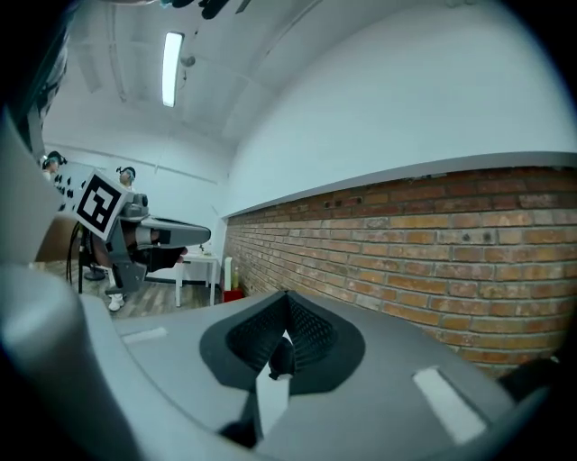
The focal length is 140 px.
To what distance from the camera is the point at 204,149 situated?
7.812 ft

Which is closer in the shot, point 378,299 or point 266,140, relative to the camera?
point 378,299

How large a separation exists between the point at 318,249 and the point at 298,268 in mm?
202

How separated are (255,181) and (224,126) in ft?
6.47

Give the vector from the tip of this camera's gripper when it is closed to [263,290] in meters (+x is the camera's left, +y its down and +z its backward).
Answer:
(0.211, 0.518, -1.036)

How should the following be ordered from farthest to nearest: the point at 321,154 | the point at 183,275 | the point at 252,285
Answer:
the point at 183,275 → the point at 252,285 → the point at 321,154

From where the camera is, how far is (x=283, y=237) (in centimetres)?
106.0

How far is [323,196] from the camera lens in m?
0.81

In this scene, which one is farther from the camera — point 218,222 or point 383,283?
point 218,222

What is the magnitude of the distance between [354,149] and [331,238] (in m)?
0.45

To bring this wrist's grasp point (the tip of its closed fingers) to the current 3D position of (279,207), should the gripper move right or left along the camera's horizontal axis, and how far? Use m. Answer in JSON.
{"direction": "left", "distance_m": 0.065}

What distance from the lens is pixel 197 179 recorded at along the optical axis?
233.3cm

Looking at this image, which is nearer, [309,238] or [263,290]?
[309,238]

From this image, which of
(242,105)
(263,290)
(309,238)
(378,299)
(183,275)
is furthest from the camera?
(183,275)

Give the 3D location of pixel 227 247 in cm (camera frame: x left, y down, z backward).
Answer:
(109.0, 37.3, -232.7)

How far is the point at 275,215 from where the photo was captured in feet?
4.00

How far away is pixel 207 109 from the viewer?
175.3 cm

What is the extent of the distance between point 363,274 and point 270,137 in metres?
1.50

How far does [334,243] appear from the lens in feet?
2.31

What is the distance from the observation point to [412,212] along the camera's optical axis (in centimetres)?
43.0

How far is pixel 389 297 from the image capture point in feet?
1.43

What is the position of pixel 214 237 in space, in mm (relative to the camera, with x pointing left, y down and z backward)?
(1466, 214, -2508)

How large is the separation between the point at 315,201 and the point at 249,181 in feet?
3.29

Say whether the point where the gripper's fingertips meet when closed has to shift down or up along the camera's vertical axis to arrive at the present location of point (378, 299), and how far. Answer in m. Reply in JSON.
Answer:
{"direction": "down", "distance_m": 0.253}

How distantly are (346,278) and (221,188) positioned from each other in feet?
9.26

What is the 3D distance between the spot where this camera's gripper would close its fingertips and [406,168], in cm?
56.1

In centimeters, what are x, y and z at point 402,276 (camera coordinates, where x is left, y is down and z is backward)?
(-44.3, 19.6, -42.1)
